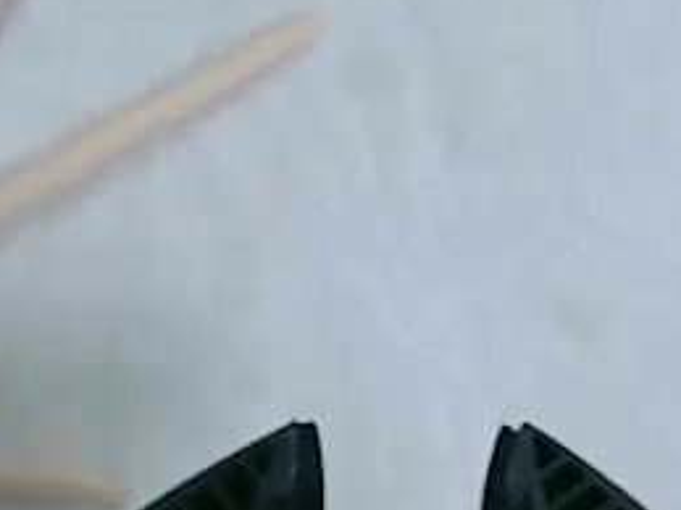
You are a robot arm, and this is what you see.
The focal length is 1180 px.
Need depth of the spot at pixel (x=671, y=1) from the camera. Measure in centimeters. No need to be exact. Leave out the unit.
21

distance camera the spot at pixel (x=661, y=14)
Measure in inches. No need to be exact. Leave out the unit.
8

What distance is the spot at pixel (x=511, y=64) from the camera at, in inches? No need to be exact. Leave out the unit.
8

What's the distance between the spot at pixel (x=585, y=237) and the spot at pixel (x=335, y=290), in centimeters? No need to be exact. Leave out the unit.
4

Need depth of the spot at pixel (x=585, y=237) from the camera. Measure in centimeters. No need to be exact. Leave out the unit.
20

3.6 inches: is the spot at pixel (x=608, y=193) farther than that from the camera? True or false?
True

